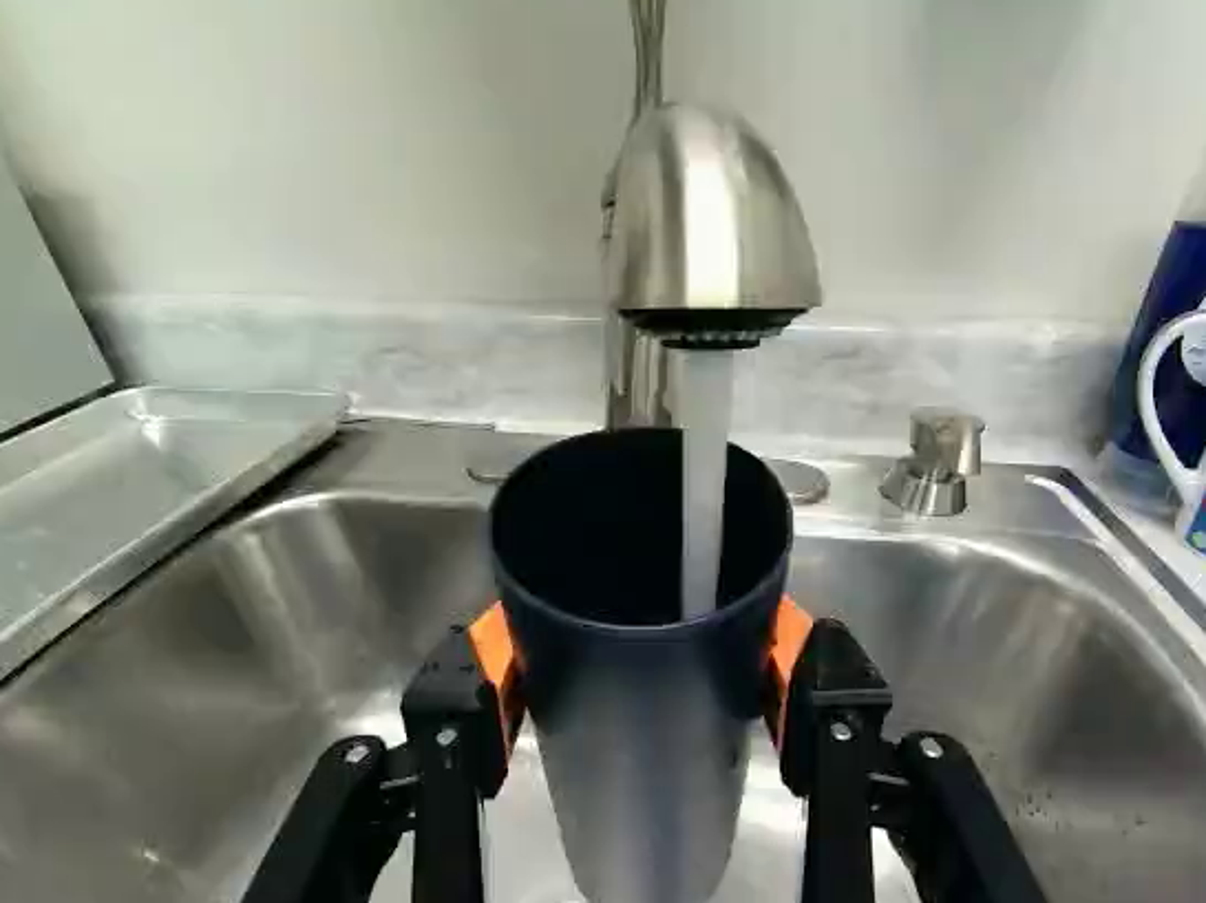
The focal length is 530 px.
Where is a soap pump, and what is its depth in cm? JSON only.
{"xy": [937, 460], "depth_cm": 33.3}
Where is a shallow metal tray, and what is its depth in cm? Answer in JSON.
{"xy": [122, 497], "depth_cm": 36.3}
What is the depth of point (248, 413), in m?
0.456
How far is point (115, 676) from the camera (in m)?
0.270
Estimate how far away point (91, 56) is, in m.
0.373
